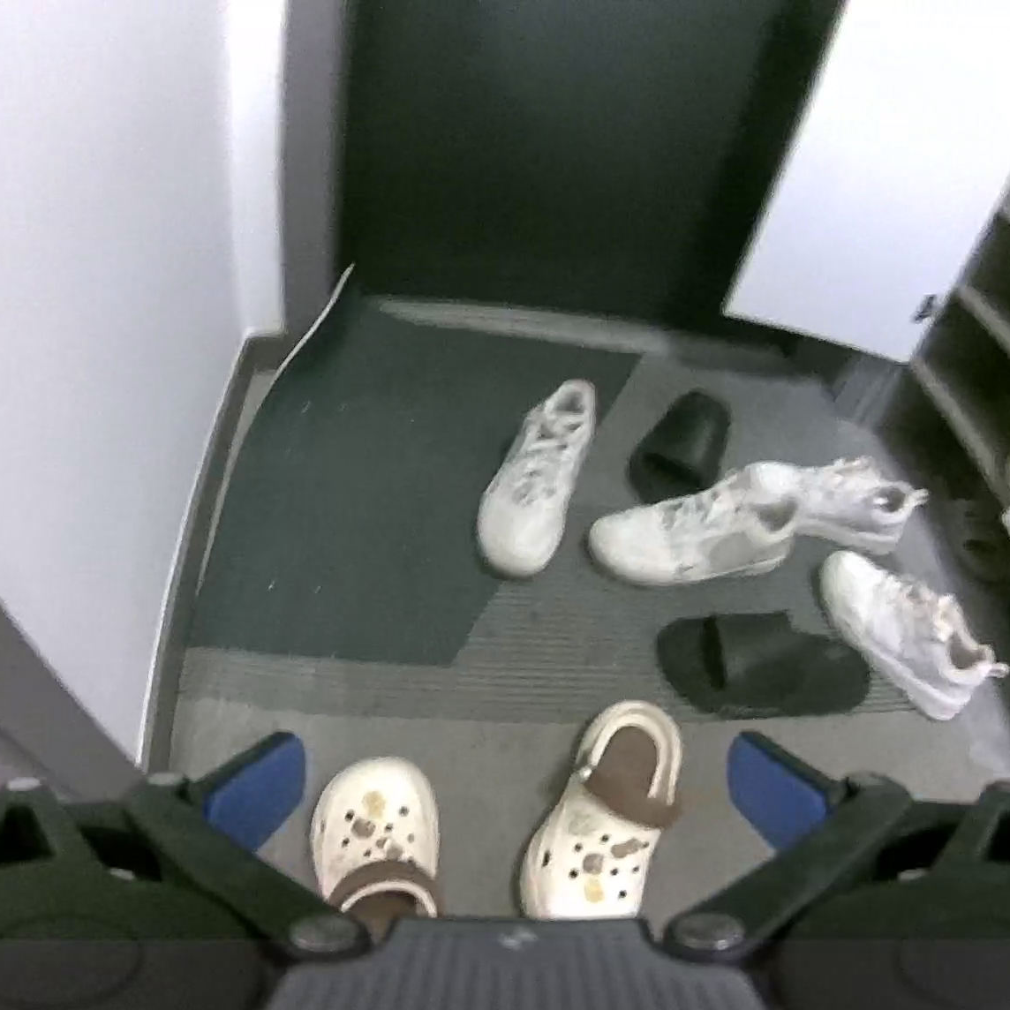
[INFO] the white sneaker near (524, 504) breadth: 0.091 metres
